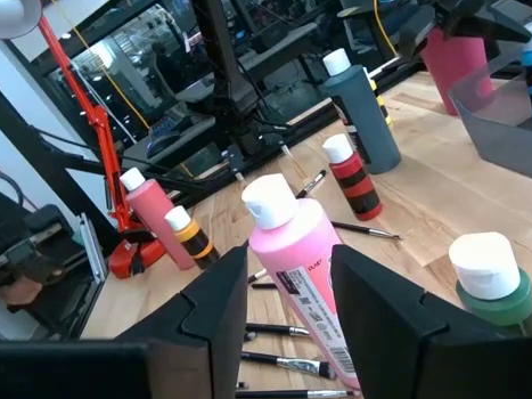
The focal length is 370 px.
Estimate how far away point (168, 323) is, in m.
0.062
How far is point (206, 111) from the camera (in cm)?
78.1
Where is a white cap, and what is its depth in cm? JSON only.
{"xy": [482, 253], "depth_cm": 17.2}
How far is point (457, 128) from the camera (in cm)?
48.3
